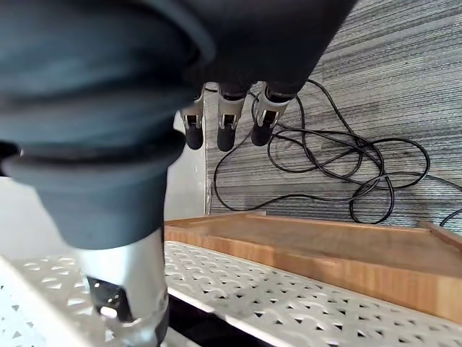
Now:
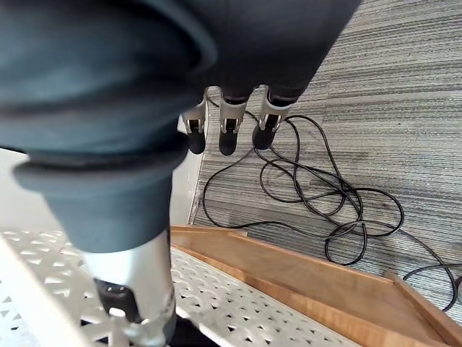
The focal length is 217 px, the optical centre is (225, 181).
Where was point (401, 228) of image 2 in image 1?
[428, 173]
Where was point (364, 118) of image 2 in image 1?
[367, 66]
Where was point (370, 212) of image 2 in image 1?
[392, 163]
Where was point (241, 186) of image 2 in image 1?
[250, 167]
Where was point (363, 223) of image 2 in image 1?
[386, 176]
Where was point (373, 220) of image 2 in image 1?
[397, 171]
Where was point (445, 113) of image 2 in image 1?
[454, 40]
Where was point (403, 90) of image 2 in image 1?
[404, 25]
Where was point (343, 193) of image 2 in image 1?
[359, 150]
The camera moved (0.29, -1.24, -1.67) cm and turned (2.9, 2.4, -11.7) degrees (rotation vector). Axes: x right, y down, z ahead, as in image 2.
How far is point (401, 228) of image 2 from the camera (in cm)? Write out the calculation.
Same point in image 1: (428, 173)
Lens distortion: small
With the camera's turn undone = (428, 173) rotated by (-2.9, -2.4, 11.7) degrees = (409, 223)
Parallax in x = 409 − 401 = 8 px, too small to triangulate
Depth by eye ≈ 42.3 cm
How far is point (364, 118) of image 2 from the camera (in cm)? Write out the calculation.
Same point in image 1: (367, 66)
Lens distortion: small
With the camera's turn undone = (367, 66) rotated by (-2.9, -2.4, 11.7) degrees = (370, 111)
Parallax in y = 111 − 118 = -7 px, too small to triangulate
Depth by eye ≈ 49.0 cm
